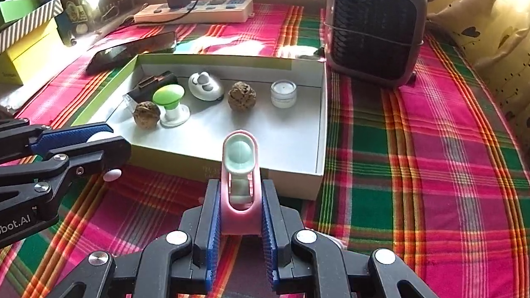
Suppose a haze effect is added that grows stronger toward the top of the picture; which of the pink clip or the phone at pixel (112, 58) looks hazier?
The phone
Splitting the picture with one vertical line so the phone and the pink clip land on different sides, which side gets the phone: right or left?
Left
Which would a lidar pulse from the camera bounce back from later: the phone or the pink clip?
The phone
Where would the phone land, bottom or top, once the image is given a quarter-turn counterclockwise?
Bottom
